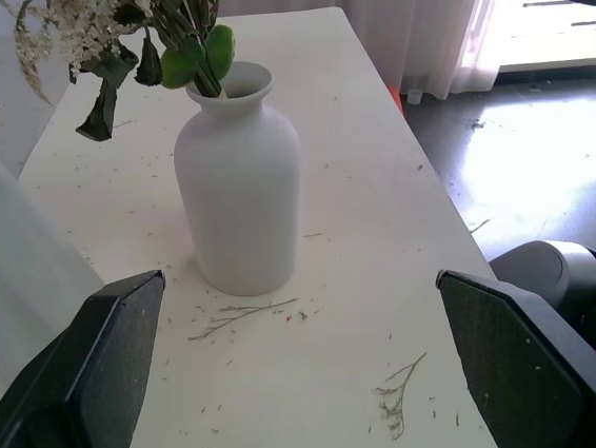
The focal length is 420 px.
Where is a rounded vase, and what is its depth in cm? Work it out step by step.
Location: (238, 190)
Edges: (177, 178), (299, 178)
Size in pixels = 299 - 177 = 122 px
True size: about 7.2 cm
Distance = focal length * true size / size in pixels = 420 * 7.2 / 122 = 24.8 cm
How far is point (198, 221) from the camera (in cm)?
25.3
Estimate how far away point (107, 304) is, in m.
0.078
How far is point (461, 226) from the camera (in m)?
0.330
